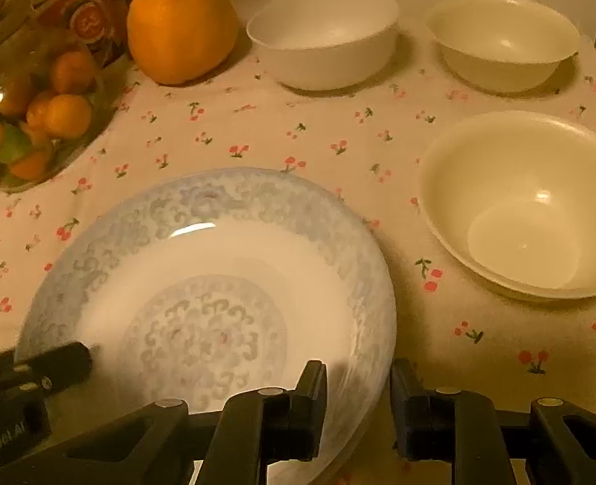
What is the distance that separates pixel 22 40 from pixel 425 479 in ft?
1.221

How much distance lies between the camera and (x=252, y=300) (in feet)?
0.690

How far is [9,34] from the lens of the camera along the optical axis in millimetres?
268

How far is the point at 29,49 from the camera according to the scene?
0.955ft

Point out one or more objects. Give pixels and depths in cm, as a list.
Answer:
- large cream bowl (535, 201): 22.9 cm
- blue-patterned plate (210, 290): 21.9 cm
- white bowl (324, 34): 35.4 cm
- smaller cream bowl (501, 39): 32.1 cm

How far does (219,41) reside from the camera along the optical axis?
34.9 cm

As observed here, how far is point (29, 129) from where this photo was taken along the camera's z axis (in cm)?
30.8

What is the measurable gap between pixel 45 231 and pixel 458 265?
0.264 m

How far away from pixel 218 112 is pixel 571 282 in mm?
261

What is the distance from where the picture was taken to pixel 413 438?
0.297ft

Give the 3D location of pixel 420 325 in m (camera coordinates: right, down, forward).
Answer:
(0.055, 0.037, 0.203)

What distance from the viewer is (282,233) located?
227mm

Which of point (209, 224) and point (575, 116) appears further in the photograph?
point (575, 116)

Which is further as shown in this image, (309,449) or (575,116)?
(575,116)

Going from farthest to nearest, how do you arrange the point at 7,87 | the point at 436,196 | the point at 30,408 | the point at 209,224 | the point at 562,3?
the point at 562,3, the point at 7,87, the point at 209,224, the point at 436,196, the point at 30,408

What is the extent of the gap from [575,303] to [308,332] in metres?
0.126

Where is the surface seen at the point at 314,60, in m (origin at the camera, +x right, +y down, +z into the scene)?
(0.008, -0.119, 0.290)

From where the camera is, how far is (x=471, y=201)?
230 mm
